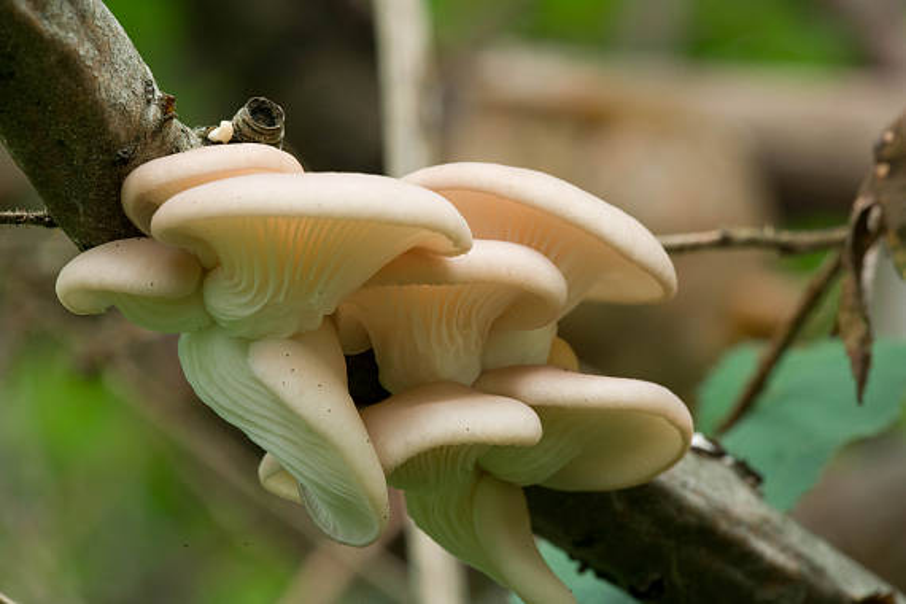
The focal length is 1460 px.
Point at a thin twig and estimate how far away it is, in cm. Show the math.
Position in the image: (755, 239)
Edges: (660, 240), (844, 237)
Apparent size = sqrt((844 - 660)**2 + (240 - 237)**2) = 184 px
Real size ~ 5.0 cm
Distance = focal length * real size / apparent size = 1460 * 5.0 / 184 = 39.7 cm
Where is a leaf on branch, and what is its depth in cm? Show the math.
Position in the image: (857, 286)
Edges: (857, 399), (867, 180)
Apparent size = sqrt((867 - 857)**2 + (399 - 180)**2) = 219 px
Real size ~ 5.4 cm
Distance = focal length * real size / apparent size = 1460 * 5.4 / 219 = 36.0 cm
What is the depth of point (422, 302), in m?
0.28
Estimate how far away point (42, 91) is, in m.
0.26
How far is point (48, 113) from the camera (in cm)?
26.0
